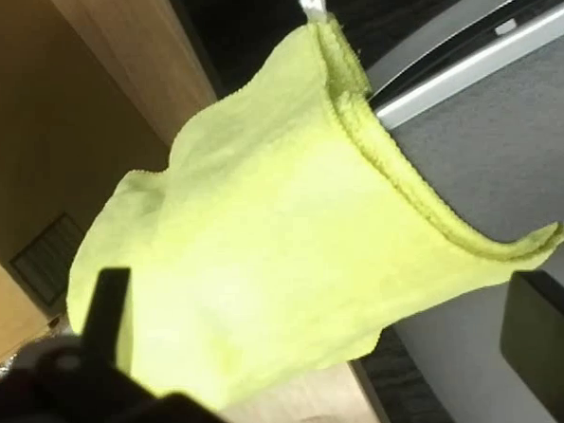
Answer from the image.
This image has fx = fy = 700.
- The spot at pixel <161, 107> from the yellow cloth at <263, 232>, distance, in centimeters?
- 39.9 centimetres
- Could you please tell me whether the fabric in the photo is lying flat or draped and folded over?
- Draped and folded over
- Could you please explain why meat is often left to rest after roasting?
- Resting lets the juices redistribute, so the meat stays moist when it is sliced.
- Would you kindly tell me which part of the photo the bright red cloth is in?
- The cloth is yellow, not red; it's in the middle.
- please estimate depth for the yellow cloth at <263, 232>
In centimeters, please.
- 25.0 centimetres
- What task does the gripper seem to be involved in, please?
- Handling a cloth
